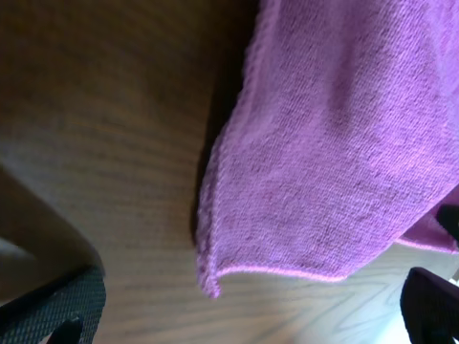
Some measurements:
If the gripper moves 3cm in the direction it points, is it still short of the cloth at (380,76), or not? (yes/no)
yes

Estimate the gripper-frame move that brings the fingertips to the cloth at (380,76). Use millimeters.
49mm to the right, 54mm up, 48mm forward.

